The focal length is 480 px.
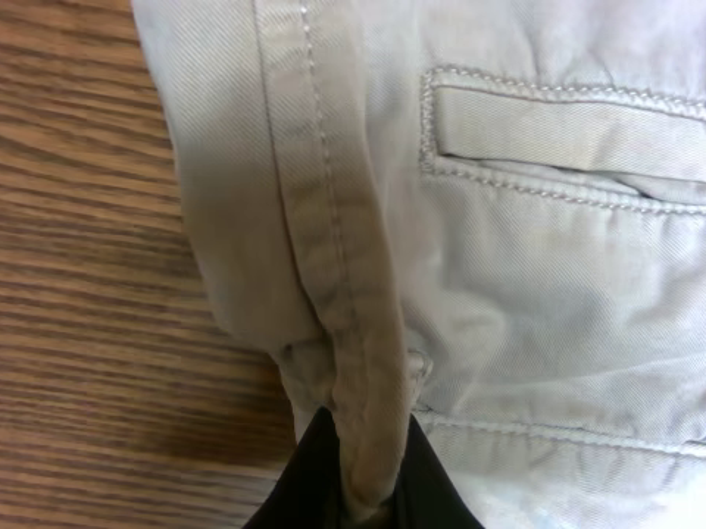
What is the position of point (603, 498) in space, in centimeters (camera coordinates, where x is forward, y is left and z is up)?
(11.0, -5.9, -5.6)

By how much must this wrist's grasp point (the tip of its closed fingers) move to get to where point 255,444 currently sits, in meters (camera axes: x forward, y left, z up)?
(0.016, 0.025, -0.007)

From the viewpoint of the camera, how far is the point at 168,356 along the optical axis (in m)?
0.11

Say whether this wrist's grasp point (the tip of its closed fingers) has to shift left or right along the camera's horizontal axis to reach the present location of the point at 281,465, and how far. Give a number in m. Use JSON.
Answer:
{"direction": "left", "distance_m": 0.019}

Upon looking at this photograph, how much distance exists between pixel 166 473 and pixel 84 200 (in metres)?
0.07

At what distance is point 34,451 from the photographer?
0.367 feet

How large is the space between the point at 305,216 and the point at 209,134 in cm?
2.8

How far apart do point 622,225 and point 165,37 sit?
111 millimetres

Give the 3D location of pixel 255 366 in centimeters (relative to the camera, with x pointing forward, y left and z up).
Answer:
(11.0, 2.2, -2.3)

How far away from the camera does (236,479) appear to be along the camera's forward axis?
0.365 feet

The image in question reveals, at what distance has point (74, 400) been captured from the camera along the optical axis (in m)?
0.11

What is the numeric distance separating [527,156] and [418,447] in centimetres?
6.9

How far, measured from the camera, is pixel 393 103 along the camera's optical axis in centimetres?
10.6

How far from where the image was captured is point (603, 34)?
10.5cm

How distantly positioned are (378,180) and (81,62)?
0.07 m

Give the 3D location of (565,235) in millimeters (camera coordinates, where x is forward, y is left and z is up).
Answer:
(108, -49, 7)

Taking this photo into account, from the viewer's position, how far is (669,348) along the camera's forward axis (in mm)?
109

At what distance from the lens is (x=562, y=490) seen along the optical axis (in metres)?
0.11

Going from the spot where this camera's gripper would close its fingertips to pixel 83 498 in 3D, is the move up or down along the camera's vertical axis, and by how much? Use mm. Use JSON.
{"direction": "down", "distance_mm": 20}

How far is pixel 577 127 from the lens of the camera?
4.21 inches

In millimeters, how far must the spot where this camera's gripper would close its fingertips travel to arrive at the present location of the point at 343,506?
25

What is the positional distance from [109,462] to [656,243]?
13.8 centimetres
